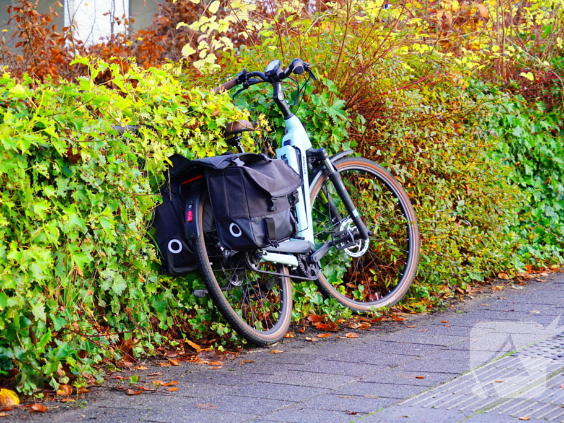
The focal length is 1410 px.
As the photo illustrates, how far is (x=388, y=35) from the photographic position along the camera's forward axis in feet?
30.7

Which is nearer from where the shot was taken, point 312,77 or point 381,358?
point 381,358

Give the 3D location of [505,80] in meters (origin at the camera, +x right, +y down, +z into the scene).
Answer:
(2.09, -1.23, 13.18)

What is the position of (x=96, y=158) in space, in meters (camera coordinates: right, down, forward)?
(-0.81, -0.23, 6.15)

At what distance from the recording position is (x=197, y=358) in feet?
23.4

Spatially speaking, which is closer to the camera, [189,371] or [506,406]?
[506,406]

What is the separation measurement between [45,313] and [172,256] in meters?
1.27

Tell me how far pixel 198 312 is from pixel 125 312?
70 cm

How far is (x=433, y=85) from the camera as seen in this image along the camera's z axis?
36.3 feet

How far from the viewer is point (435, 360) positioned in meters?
7.06

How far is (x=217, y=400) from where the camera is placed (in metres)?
5.96

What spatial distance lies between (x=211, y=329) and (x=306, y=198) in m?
1.29

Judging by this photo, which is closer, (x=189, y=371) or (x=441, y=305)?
(x=189, y=371)

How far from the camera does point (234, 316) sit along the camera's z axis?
7.23 meters

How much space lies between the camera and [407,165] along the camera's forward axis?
10008mm

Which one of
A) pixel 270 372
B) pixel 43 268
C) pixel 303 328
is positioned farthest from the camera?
pixel 303 328

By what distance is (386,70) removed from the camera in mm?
9572

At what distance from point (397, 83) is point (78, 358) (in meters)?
4.39

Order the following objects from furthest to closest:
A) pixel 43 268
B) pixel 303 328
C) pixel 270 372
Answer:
1. pixel 303 328
2. pixel 270 372
3. pixel 43 268

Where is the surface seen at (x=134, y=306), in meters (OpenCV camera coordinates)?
(-0.71, 0.46, 6.81)

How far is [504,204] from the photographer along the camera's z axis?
11.2 metres

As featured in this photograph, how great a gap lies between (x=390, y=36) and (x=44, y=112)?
4.10 meters

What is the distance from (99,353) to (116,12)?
1355 cm
